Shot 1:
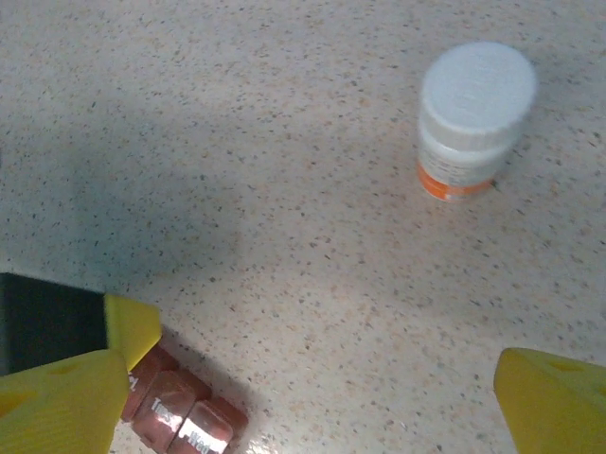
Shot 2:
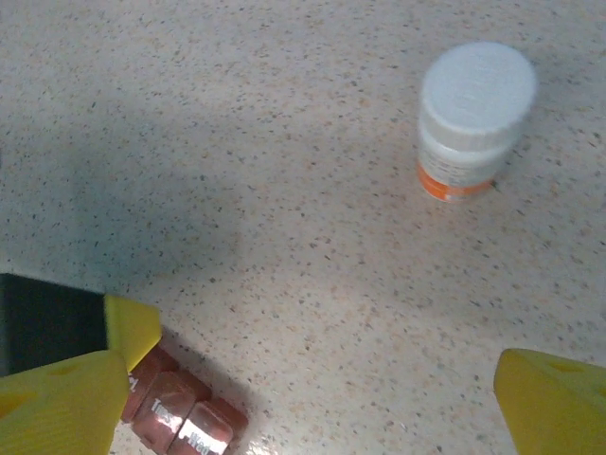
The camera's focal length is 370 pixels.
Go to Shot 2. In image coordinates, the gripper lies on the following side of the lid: left.
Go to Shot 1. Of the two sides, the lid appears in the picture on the right.
